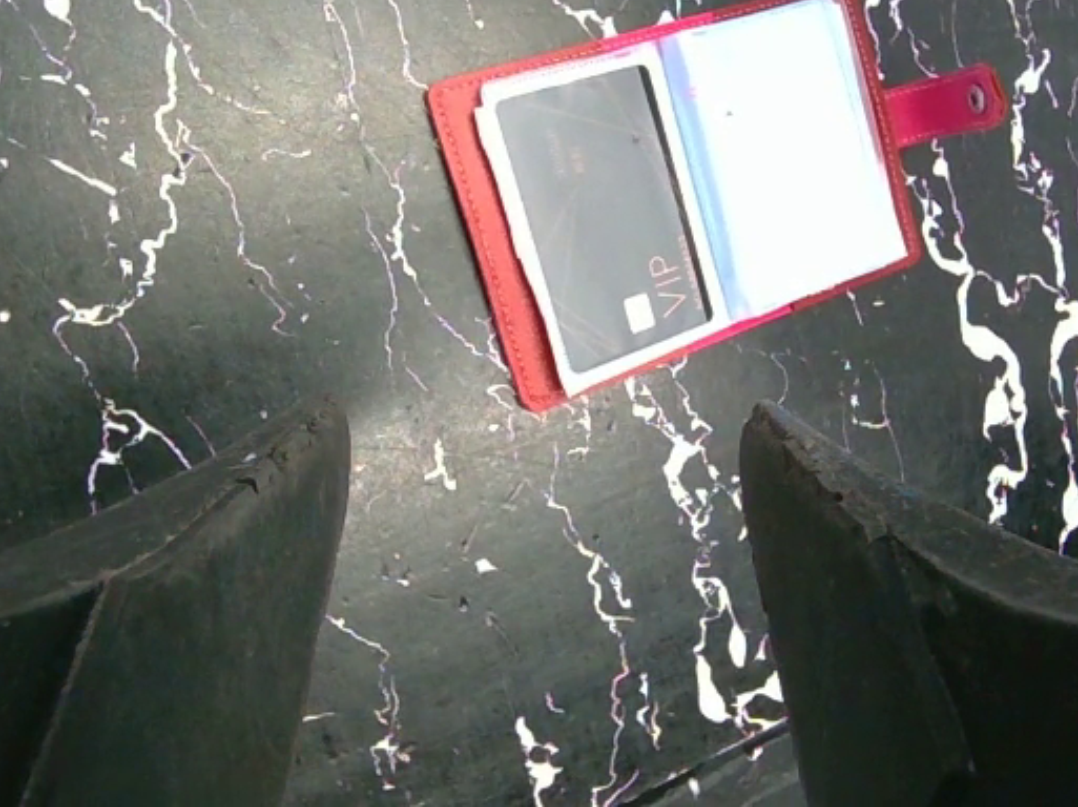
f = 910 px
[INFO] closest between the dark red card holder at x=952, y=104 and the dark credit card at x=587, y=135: the dark credit card
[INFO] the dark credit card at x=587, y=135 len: 85 millimetres
